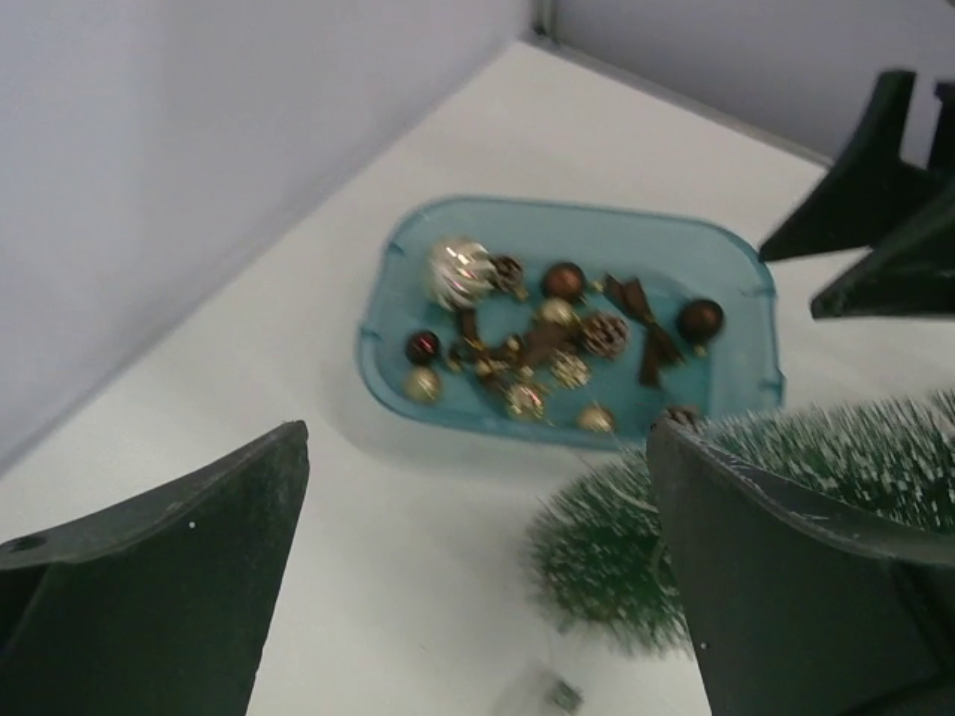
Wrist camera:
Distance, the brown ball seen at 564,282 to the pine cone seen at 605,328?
Around 6.4 cm, point to point.
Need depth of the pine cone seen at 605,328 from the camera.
It's 56.8 cm away.
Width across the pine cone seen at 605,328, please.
Best guess: 4.3 cm.
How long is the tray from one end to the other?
36.5 cm or so.
